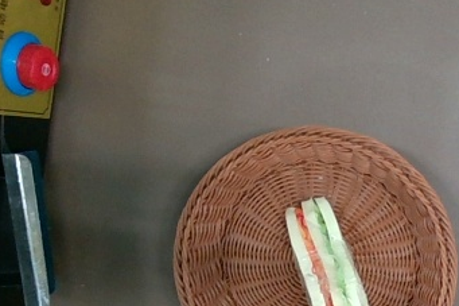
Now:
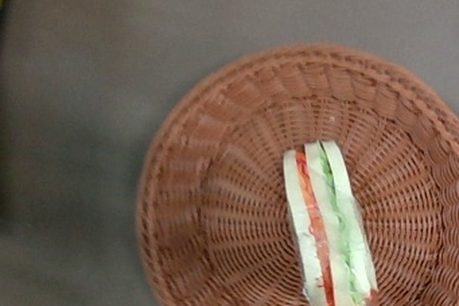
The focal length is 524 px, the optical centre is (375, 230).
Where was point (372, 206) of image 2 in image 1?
[359, 244]
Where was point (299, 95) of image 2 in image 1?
[292, 162]
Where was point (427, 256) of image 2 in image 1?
[408, 278]
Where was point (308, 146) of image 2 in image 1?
[304, 202]
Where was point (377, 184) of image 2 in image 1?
[361, 225]
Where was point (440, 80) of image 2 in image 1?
[403, 137]
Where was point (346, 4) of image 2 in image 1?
[322, 86]
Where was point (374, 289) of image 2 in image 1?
out of view
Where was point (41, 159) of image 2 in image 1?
[88, 232]
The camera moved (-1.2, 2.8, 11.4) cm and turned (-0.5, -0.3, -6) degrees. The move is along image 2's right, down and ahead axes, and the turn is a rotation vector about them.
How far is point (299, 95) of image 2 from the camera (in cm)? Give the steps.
In image 1: (292, 162)
Lens distortion: small
Without the rotation = (292, 162) rotated by (0.5, 0.3, 6) degrees = (303, 149)
Parallax in y = 149 - 95 = 54 px
Pixels from centre = 149 - 230 = -81 px
Depth = (focal length * move down - pixels from centre * move ahead) / parallax = (524 * 2.8 - (-81) * 11.4) / 54 = (1467.2 - (-923.4)) / 54 = 2390.6 / 54 = 44.3 cm
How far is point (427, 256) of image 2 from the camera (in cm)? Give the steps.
In image 1: (408, 278)
Lens distortion: small
Without the rotation = (408, 278) rotated by (0.5, 0.3, 6) degrees = (406, 277)
Parallax in x = 406 - 427 = -21 px
Pixels from centre = 406 - 375 = 31 px
Depth = (focal length * move right - pixels from centre * move ahead) / parallax = (524 * (-1.2) - 31 * 11.4) / (-21) = (-628.8 - 353.4) / (-21) = -982.2 / (-21) = 46.8 cm
